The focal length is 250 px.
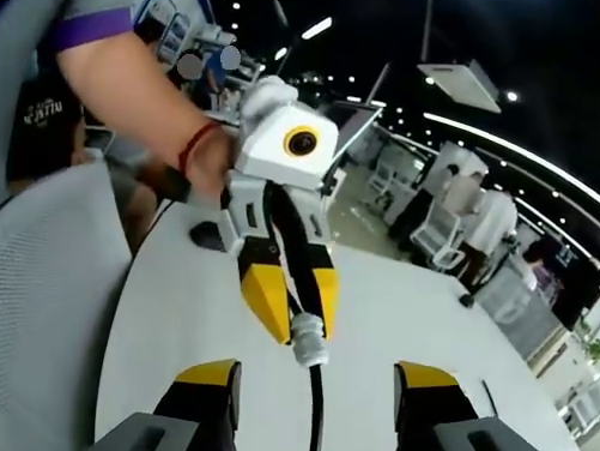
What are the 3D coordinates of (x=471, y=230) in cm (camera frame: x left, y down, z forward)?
(-191.6, 3.0, 238.4)

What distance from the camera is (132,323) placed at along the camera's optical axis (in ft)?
0.817

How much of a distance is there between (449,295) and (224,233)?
0.908 metres

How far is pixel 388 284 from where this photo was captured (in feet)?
2.149

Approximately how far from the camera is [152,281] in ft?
1.063

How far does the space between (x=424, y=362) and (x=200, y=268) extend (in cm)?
46.7

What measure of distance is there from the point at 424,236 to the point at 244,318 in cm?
266.6

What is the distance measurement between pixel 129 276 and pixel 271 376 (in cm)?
24.6

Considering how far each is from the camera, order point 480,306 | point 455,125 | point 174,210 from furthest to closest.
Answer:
point 455,125, point 480,306, point 174,210

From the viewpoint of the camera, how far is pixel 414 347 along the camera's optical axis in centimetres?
45.1

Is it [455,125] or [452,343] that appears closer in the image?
[452,343]

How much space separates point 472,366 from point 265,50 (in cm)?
475.3

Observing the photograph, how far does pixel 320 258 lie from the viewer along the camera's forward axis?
7.00 inches

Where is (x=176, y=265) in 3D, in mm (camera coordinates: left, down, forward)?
(202, 63, 377)

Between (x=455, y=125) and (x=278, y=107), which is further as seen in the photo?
(x=455, y=125)

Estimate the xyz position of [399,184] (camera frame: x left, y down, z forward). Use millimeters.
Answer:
(-1795, -770, 4328)

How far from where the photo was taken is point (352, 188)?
4886 mm

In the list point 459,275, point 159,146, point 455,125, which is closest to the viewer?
point 159,146

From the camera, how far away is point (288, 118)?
179 millimetres

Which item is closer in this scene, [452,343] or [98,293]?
[98,293]

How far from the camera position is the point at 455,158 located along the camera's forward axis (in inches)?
158.57

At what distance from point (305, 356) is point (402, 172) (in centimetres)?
496.8

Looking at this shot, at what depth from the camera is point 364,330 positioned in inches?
17.36
